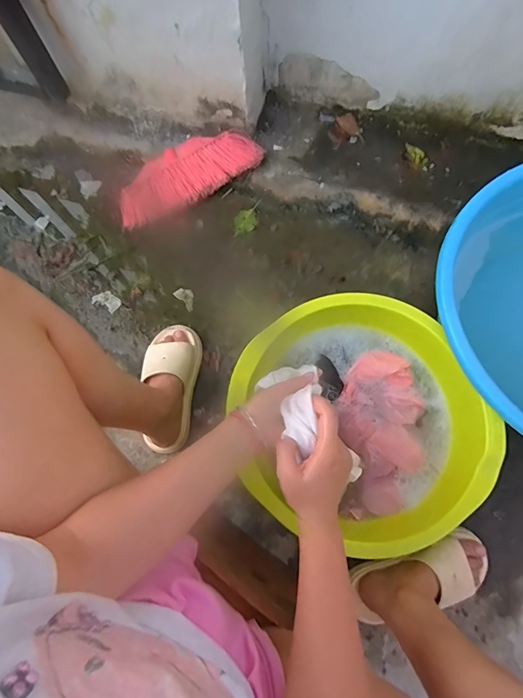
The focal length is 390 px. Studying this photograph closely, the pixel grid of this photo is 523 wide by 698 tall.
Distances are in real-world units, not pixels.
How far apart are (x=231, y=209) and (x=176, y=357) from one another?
1.232ft

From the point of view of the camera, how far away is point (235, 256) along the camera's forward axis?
0.854m

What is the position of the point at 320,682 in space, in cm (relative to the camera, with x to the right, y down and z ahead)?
(4.9, 27.8, 32.6)

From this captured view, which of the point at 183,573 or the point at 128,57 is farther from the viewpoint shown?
the point at 128,57

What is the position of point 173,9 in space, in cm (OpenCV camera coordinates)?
(-14.9, -57.6, 66.4)

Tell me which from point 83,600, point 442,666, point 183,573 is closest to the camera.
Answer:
point 83,600

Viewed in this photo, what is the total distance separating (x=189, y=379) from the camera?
2.455 feet

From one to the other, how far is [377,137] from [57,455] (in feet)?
2.953

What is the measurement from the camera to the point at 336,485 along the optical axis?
16.14 inches

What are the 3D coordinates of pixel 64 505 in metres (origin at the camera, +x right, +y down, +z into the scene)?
(-0.186, 0.147, 0.368)

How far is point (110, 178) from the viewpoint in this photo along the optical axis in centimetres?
92.0

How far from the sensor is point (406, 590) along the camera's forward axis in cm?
56.0

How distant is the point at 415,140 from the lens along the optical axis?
886mm

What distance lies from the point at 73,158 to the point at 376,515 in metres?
1.007

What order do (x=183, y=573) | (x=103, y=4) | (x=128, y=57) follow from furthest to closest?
(x=128, y=57) > (x=103, y=4) > (x=183, y=573)

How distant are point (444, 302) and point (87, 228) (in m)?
0.760

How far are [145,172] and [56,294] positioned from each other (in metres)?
0.332

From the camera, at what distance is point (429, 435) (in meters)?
0.665

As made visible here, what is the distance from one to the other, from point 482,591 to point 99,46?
1.229 metres

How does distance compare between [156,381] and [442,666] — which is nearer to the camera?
[442,666]

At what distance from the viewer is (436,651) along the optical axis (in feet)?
1.553

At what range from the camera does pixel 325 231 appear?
0.868m
